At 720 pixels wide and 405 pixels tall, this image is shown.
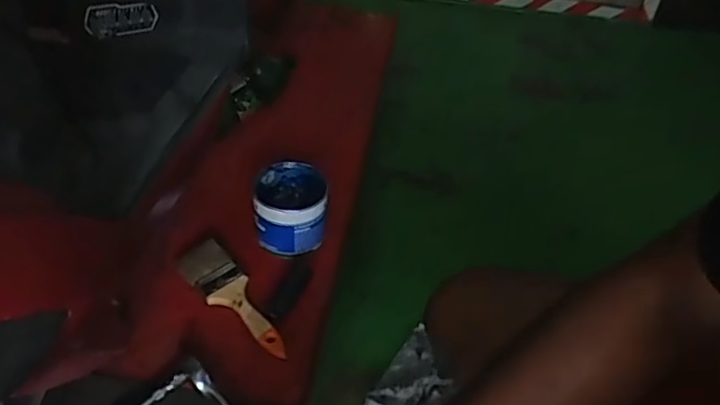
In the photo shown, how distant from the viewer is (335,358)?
0.883m

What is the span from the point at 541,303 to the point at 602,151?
1.307 metres

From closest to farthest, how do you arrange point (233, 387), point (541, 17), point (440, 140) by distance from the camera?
1. point (233, 387)
2. point (440, 140)
3. point (541, 17)

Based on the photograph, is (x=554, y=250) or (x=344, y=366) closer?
(x=344, y=366)

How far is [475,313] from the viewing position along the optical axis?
55.1 centimetres

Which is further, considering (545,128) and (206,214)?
(545,128)

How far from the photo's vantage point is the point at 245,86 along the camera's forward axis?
3.269ft

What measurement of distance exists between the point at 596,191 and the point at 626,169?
103 millimetres

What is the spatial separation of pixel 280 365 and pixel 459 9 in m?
1.342

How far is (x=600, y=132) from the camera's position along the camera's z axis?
1.682 metres

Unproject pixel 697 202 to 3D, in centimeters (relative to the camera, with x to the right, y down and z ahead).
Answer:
(101.0, -0.1, 180.1)

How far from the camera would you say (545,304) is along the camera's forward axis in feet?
1.755

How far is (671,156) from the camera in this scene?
176.1cm

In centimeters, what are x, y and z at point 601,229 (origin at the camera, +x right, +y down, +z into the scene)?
(72.4, 8.0, 180.3)

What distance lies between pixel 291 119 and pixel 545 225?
979 mm

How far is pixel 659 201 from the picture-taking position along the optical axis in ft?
5.889

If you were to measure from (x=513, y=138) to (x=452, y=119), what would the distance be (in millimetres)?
194

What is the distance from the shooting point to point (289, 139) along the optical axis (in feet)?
3.590

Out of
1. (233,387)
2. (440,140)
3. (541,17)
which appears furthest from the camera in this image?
(541,17)

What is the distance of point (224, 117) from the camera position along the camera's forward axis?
965 mm

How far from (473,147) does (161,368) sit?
1.114m

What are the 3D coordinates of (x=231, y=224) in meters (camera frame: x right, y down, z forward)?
(-0.193, 0.033, 0.901)

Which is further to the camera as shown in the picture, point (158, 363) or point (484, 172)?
point (484, 172)
